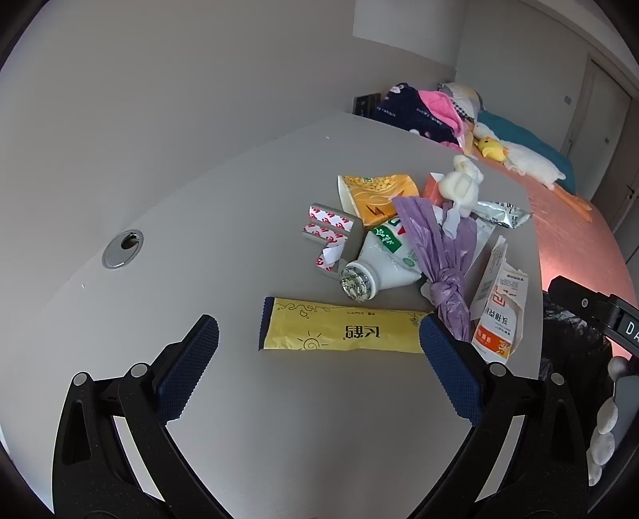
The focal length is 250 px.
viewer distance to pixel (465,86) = 142.0 centimetres
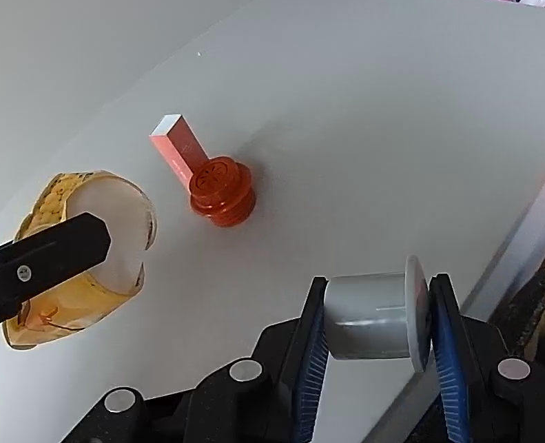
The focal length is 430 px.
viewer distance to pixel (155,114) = 43.4 centimetres
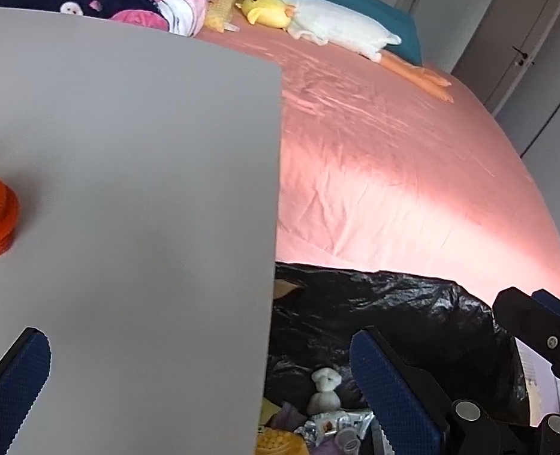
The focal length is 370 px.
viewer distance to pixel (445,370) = 44.4 centimetres
